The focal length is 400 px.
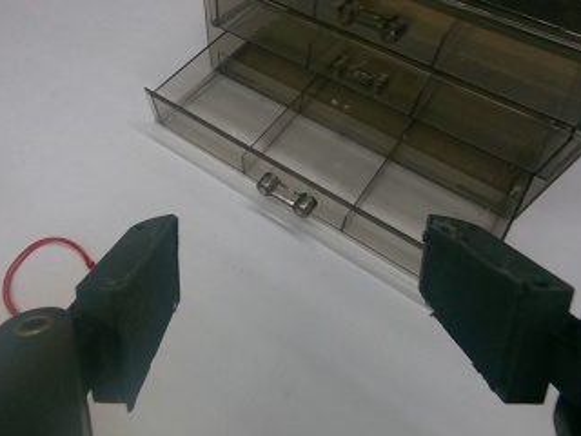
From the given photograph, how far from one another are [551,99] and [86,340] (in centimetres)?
20.9

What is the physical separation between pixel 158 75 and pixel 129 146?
0.239ft

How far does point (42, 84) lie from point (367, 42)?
0.237 metres

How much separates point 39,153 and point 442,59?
0.814 feet

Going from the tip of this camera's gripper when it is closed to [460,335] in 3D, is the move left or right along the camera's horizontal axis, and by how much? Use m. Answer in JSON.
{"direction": "right", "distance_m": 0.035}

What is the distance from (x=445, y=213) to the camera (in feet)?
0.803

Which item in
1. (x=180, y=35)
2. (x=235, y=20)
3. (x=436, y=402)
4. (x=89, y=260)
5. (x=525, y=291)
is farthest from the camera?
(x=180, y=35)

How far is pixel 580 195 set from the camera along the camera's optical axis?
0.859ft

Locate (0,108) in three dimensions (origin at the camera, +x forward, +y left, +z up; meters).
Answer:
(0.267, 0.207, 0.079)

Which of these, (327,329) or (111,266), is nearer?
(111,266)

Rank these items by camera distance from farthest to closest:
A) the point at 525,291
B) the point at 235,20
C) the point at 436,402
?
1. the point at 235,20
2. the point at 436,402
3. the point at 525,291

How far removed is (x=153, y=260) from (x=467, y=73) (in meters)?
0.185

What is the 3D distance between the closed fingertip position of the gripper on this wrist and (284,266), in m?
0.109

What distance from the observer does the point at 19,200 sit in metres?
0.228

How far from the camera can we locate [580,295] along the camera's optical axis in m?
0.225

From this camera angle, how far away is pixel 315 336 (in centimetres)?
20.1

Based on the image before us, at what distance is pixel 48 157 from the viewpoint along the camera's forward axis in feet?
0.811

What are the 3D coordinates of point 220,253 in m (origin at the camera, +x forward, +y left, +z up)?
(0.221, 0.040, -0.020)

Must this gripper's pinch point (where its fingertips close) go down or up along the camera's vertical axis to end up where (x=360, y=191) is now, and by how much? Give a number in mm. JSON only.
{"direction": "up", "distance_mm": 23}

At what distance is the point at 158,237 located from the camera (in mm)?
83

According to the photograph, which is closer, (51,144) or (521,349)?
(521,349)

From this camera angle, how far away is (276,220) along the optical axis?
9.27 inches

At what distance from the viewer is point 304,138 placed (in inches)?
10.60

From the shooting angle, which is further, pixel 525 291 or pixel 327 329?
pixel 327 329

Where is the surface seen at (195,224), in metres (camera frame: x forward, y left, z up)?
(0.230, 0.056, -0.004)

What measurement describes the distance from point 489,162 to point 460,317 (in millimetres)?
180

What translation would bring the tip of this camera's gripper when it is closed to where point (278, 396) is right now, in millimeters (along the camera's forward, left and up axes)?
(72, 7, -77)
